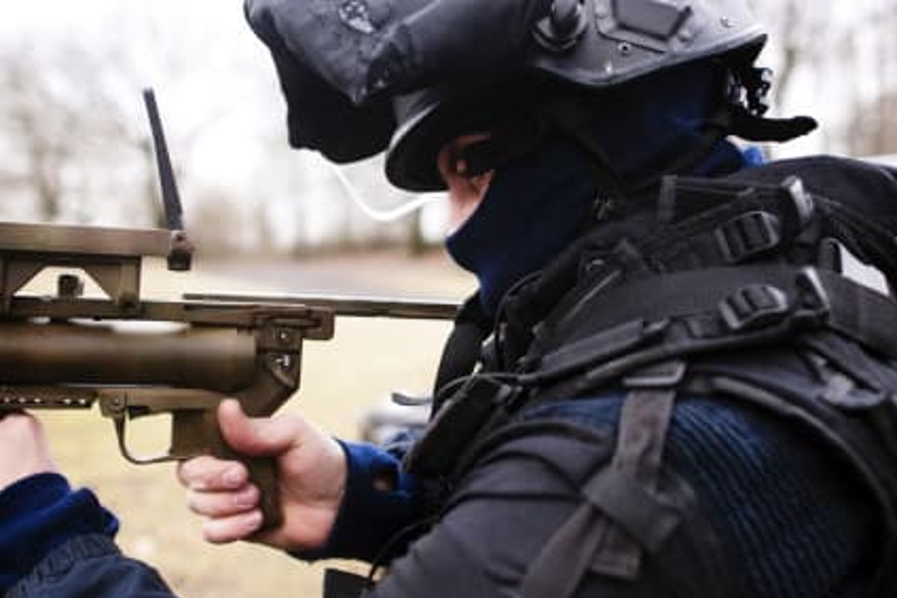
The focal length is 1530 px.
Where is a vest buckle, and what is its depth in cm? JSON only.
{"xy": [754, 307], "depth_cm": 104.4}
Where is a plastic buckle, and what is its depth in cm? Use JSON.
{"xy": [747, 235], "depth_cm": 109.4}
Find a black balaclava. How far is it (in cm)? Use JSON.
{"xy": [568, 184], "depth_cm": 124.3}
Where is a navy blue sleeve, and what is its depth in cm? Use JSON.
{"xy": [22, 533], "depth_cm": 113.0}
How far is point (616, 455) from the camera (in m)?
0.991
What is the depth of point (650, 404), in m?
1.011
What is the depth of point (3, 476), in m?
1.182
